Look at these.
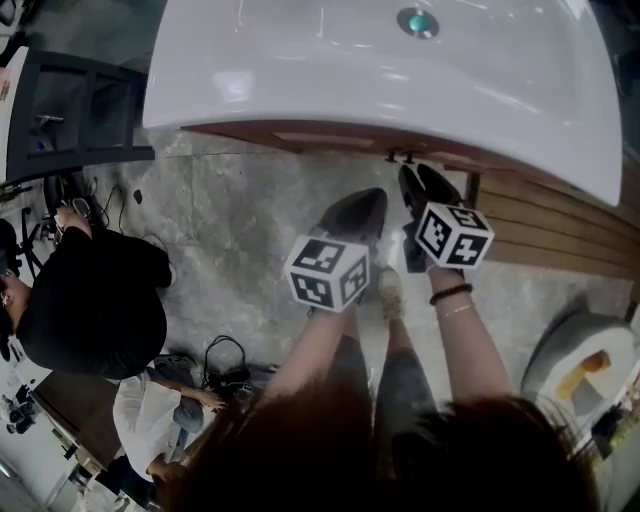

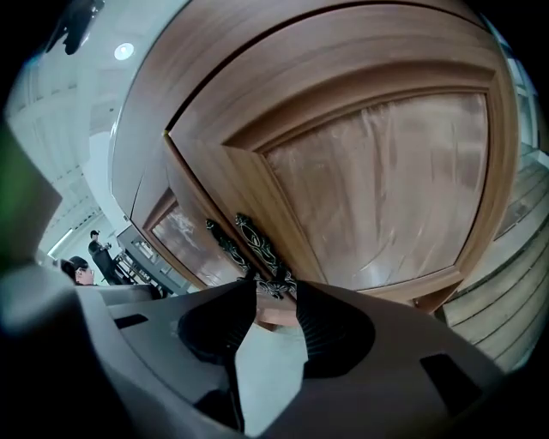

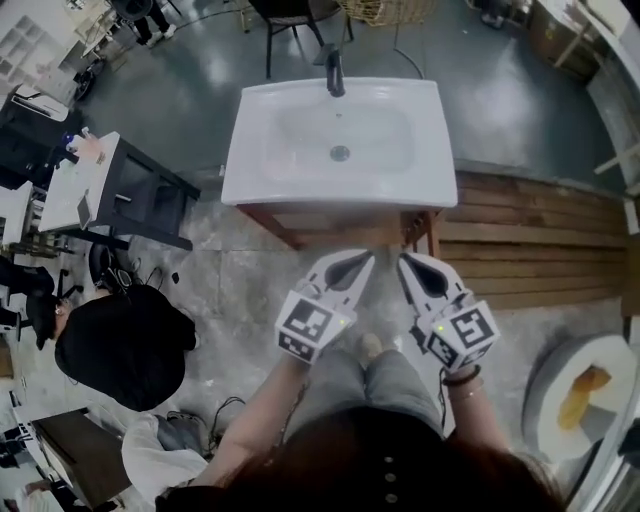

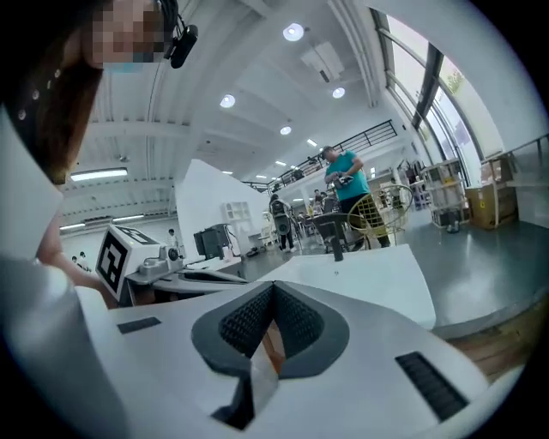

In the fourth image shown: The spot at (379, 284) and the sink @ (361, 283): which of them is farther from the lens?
the sink @ (361, 283)

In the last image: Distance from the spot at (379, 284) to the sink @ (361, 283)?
53 mm

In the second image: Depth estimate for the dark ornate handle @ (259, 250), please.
113 mm

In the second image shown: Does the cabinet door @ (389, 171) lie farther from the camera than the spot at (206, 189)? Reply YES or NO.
NO

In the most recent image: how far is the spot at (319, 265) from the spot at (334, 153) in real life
1764 mm

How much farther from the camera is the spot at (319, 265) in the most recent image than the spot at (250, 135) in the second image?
498 mm

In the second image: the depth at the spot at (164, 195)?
109 mm

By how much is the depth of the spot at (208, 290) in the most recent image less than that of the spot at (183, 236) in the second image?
40 mm

